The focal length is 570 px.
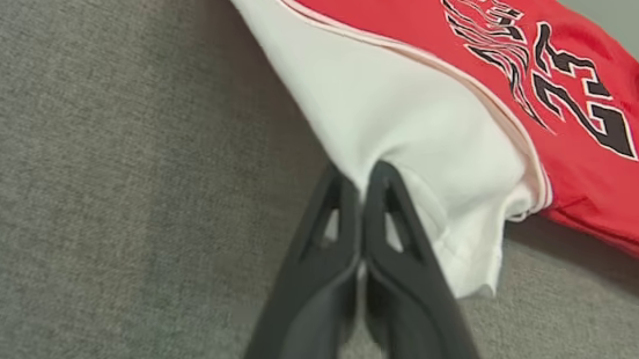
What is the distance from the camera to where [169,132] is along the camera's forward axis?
174 millimetres

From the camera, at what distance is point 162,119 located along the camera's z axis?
175 millimetres

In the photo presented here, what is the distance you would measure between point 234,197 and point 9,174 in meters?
0.061

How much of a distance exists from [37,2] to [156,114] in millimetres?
49

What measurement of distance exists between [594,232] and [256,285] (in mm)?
155

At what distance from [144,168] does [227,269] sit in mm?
37

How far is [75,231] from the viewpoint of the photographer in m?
0.147

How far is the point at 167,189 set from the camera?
16.6 centimetres

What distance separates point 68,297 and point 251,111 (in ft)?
0.275

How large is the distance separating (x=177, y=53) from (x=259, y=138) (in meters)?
0.039

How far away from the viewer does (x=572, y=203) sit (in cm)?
23.9

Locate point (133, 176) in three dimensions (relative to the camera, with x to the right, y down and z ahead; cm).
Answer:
(-5.2, -0.1, 16.2)

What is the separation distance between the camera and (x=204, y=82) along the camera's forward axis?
0.189 m

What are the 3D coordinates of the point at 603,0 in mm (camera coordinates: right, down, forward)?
(361, -228, 701)

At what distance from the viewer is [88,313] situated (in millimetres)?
140

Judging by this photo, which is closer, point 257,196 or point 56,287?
point 56,287

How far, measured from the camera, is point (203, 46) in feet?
0.647

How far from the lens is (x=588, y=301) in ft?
0.794

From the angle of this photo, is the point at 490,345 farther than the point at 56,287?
Yes

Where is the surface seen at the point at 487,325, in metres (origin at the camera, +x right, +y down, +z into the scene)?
(0.060, 0.052, 0.204)
